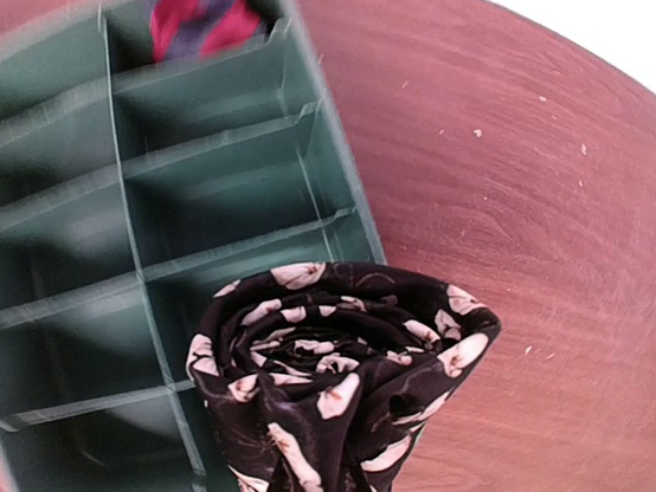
At what distance from the camera does the spot at (597, 472) appear, in mm? A rough figure will do. Tell me briefly.
The depth at the spot at (597, 472) is 263mm.
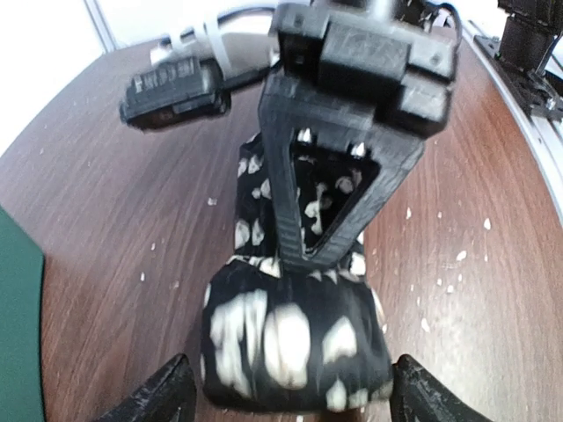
At what distance from the camera does the spot at (261, 341) appear, in mm? A rough figure will do. Tell me briefly.
The depth at the spot at (261, 341) is 84mm.
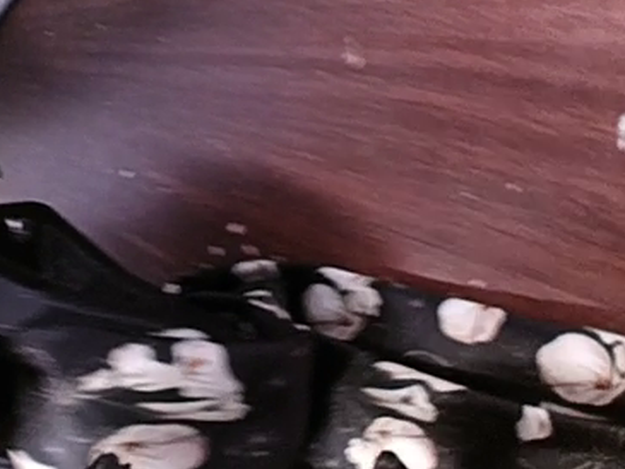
At what distance from the camera does the spot at (165, 216) appear, in mm? A rough figure will do. Tell me briefly.
The depth at the spot at (165, 216) is 171mm.
